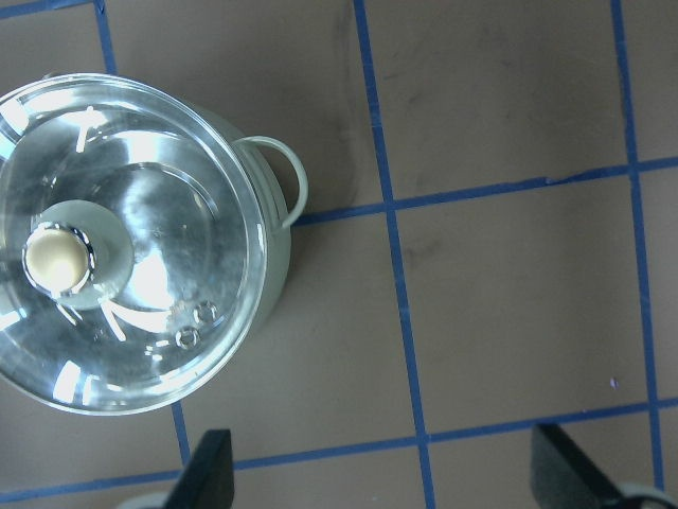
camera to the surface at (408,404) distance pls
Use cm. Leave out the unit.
49.6

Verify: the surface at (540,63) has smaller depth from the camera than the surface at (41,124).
No

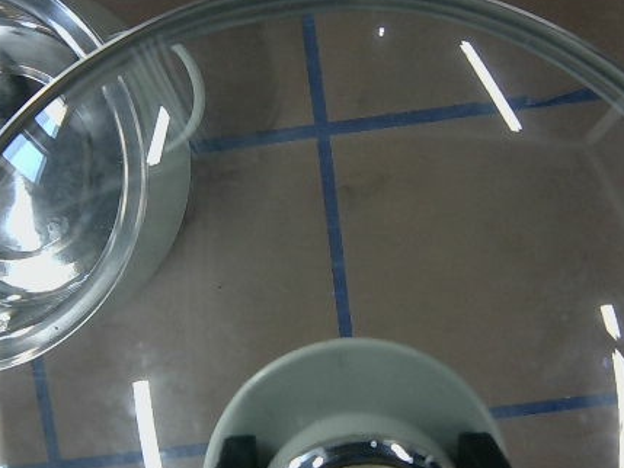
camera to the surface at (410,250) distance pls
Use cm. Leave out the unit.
49.2

